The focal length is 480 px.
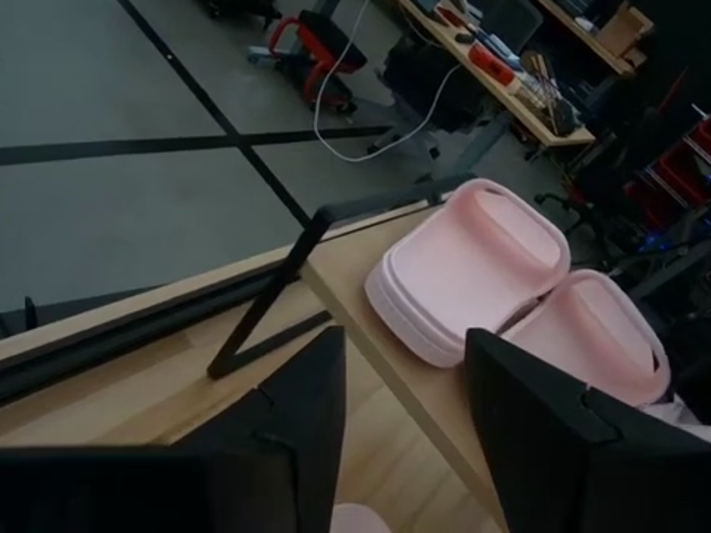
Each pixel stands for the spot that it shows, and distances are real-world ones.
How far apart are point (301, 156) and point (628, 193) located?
2.752 meters

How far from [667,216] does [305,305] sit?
3.931 m

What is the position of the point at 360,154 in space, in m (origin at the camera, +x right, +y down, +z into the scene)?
(0.030, -0.643, 2.771)

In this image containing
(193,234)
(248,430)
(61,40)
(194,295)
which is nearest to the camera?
(248,430)

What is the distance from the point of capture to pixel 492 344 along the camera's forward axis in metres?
0.094

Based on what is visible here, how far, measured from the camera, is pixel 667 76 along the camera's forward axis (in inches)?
150.76

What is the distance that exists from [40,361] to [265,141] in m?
2.146

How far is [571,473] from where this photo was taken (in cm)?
6.2

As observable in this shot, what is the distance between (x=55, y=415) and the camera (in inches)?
11.60

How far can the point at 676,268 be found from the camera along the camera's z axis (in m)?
2.245

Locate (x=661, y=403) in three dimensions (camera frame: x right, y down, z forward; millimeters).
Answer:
(199, 89, 305)

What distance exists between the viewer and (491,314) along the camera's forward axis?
0.953 ft

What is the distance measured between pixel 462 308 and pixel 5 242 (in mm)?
1441

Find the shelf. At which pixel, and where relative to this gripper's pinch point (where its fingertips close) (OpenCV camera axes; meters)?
(382, 348), offset (0.004, 0.026, 0.159)

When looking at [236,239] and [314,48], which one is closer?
[236,239]

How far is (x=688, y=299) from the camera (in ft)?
8.574

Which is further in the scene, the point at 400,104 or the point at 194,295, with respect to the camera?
the point at 400,104

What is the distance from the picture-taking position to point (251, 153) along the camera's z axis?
220.1 centimetres
